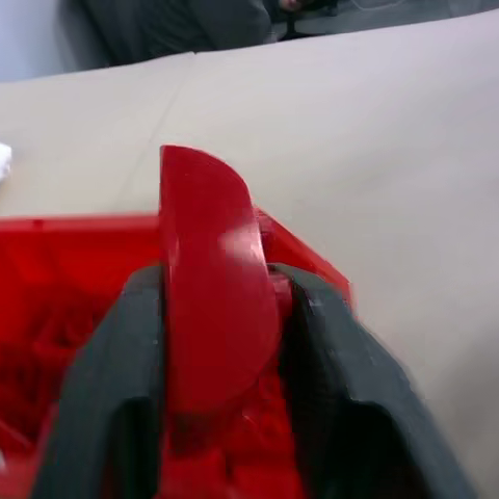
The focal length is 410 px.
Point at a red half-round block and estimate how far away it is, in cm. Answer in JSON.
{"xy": [207, 291], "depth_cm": 7.0}
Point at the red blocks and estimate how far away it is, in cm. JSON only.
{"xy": [17, 386], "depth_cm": 20.6}
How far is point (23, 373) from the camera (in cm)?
21.0
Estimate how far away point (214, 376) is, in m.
0.062
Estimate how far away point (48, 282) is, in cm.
22.8
